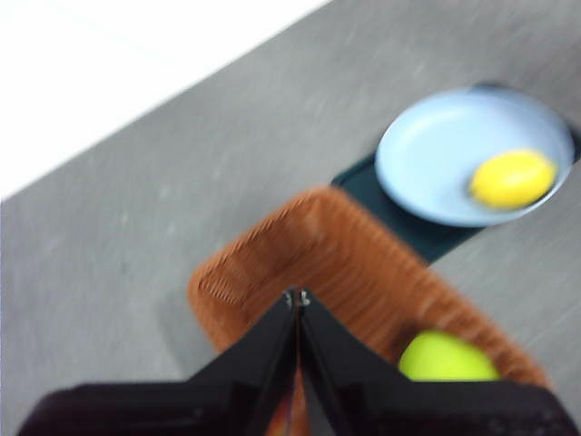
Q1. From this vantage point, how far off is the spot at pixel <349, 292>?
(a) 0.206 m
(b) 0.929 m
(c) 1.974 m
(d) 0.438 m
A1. (d) 0.438 m

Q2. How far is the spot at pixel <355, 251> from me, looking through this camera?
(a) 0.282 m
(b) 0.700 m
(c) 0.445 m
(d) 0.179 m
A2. (c) 0.445 m

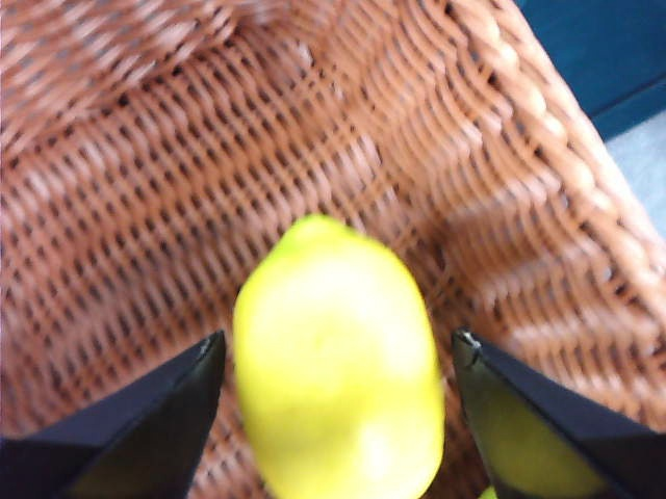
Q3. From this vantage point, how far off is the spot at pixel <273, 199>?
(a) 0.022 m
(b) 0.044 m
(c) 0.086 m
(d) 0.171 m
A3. (d) 0.171 m

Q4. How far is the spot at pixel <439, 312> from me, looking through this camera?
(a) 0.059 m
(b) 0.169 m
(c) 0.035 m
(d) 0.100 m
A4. (b) 0.169 m

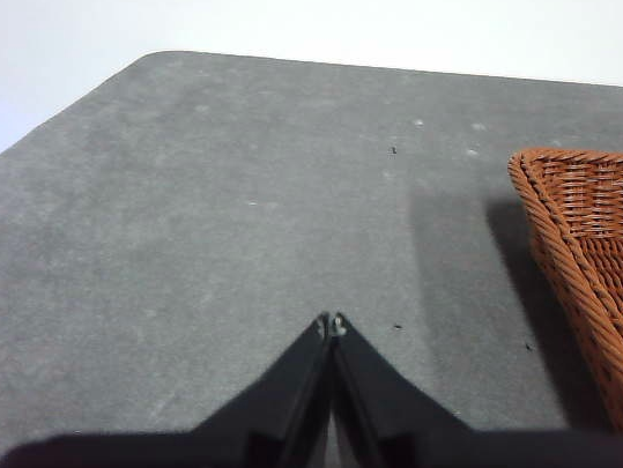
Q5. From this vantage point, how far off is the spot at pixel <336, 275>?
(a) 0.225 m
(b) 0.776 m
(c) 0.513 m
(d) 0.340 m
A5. (d) 0.340 m

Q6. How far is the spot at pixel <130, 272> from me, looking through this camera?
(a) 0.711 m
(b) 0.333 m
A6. (b) 0.333 m

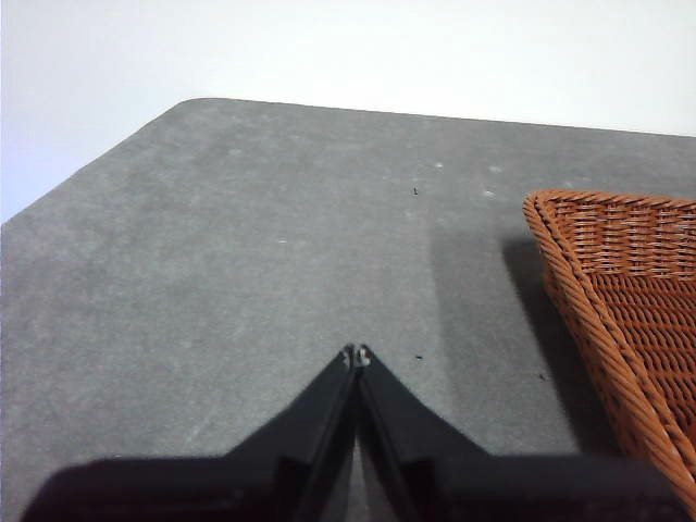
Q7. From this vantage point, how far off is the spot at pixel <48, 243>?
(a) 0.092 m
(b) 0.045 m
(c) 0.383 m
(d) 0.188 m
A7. (c) 0.383 m

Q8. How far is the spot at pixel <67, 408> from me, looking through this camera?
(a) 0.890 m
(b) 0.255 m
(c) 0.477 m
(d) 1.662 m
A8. (b) 0.255 m

